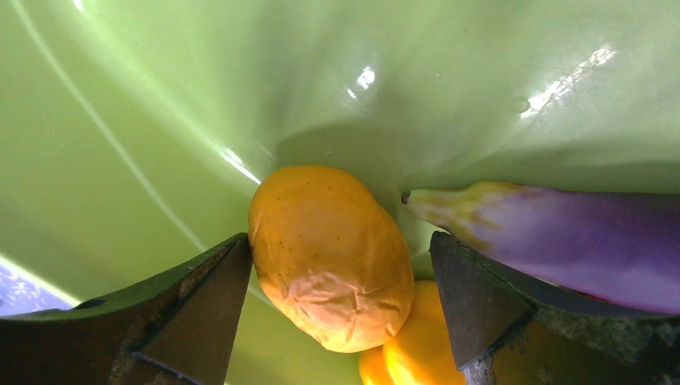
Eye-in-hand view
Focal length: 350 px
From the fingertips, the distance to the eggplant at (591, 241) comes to 90 mm.
